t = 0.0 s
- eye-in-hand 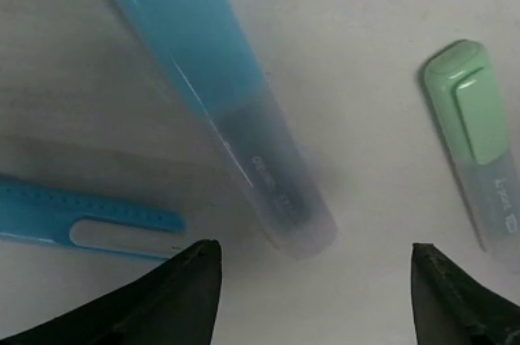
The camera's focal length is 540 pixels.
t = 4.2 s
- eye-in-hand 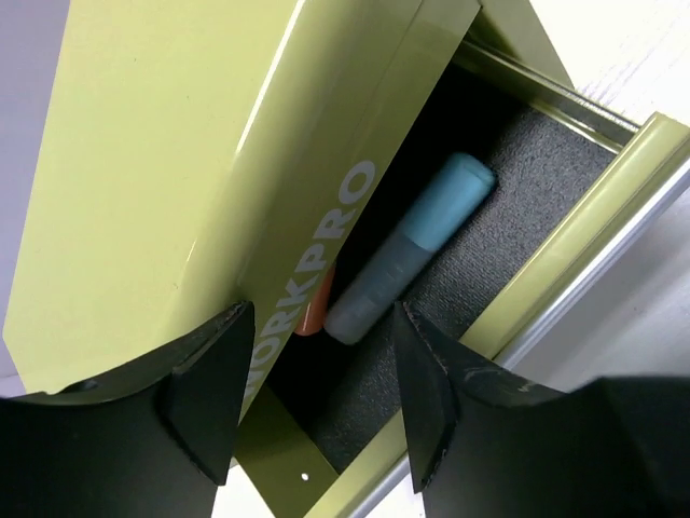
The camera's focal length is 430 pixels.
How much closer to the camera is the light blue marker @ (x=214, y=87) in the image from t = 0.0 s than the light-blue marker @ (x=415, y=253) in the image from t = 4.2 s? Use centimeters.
6.1 centimeters
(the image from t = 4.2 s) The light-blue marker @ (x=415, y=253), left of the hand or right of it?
Right
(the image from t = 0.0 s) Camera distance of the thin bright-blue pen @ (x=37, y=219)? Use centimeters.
About 15.1 centimeters
